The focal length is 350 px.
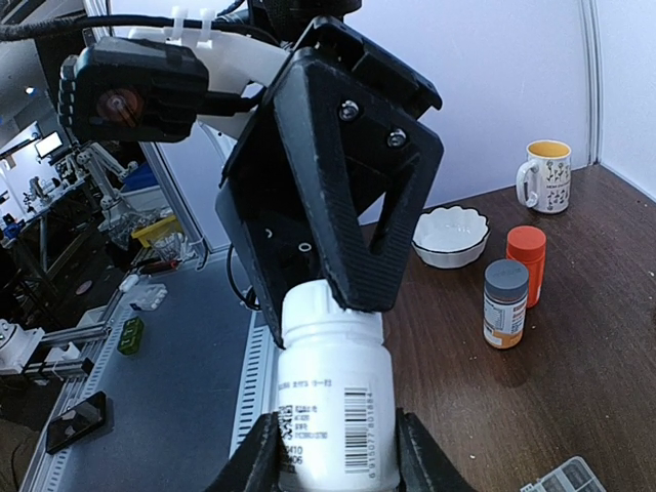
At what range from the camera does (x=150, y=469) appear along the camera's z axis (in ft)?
1.190

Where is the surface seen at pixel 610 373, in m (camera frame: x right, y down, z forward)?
(0.332, 0.156, 0.304)

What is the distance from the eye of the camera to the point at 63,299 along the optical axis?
265.4cm

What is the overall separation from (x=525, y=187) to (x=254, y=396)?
56.7 cm

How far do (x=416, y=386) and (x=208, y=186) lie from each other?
590 mm

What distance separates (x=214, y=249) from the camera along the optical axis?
2.660 ft

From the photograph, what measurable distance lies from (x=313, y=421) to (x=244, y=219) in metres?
0.083

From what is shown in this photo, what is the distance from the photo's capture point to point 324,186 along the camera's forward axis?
97 mm

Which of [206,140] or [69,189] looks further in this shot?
[69,189]

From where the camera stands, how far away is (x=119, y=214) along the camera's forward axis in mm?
1176

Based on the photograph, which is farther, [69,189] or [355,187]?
[69,189]

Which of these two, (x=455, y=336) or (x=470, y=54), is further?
(x=470, y=54)

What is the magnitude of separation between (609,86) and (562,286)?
0.534 metres

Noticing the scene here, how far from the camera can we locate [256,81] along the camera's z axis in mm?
128

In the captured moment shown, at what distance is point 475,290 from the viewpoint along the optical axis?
0.492 meters

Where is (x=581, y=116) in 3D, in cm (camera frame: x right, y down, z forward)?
(61.3, -31.4, 66.6)

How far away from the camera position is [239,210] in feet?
0.440
